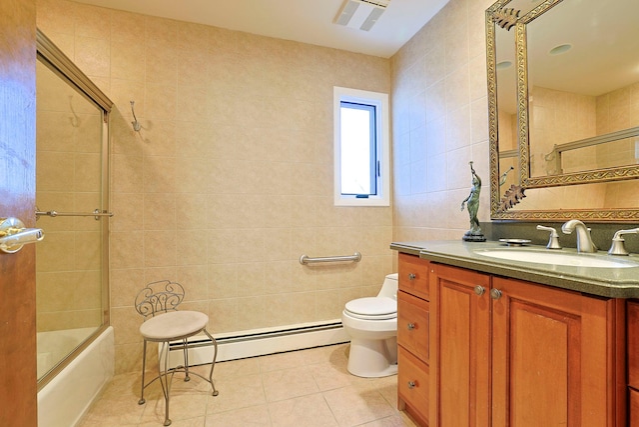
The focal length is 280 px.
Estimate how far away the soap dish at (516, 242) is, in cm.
132.5
